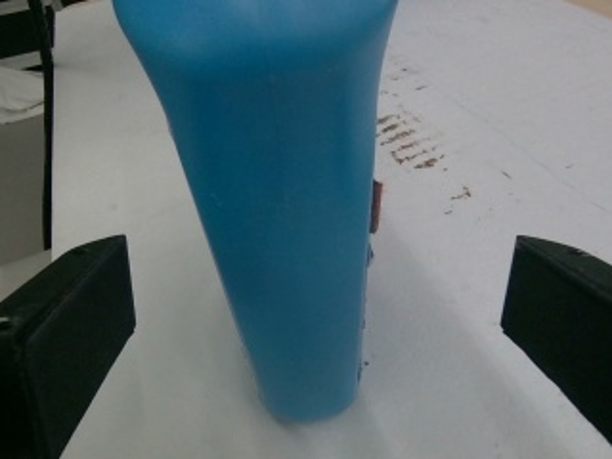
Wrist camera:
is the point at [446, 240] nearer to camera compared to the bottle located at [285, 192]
No.
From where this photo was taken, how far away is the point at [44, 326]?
61 mm.
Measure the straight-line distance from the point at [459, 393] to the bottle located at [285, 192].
142 mm.
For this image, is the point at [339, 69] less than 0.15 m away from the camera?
Yes.
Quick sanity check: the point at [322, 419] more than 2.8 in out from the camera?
Yes.
